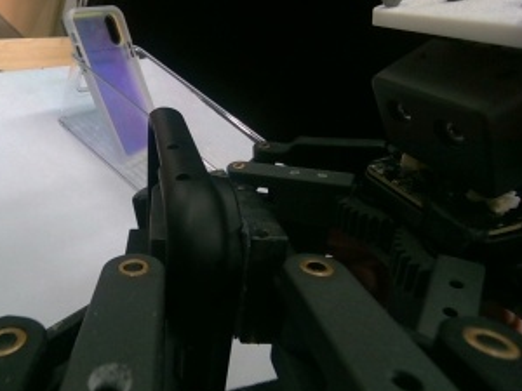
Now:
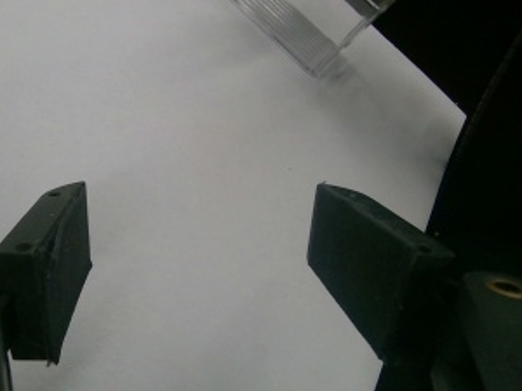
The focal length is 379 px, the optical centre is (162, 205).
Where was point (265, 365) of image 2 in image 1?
out of view
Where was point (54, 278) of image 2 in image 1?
on the gripper
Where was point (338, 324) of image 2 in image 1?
out of view
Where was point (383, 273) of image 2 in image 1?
on the gripper
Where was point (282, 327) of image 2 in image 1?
out of view
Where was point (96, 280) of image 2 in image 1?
out of view
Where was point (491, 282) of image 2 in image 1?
on the gripper
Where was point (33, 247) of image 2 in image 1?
on the gripper
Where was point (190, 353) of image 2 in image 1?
out of view
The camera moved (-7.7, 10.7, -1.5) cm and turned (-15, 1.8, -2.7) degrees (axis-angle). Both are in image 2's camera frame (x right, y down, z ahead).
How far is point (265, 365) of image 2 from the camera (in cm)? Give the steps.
In image 1: out of view, so can't triangulate
Depth by eye ≈ 18.2 cm
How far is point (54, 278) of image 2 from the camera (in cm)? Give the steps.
In image 1: it moves with the camera, so can't triangulate
Depth by eye ≈ 7.7 cm
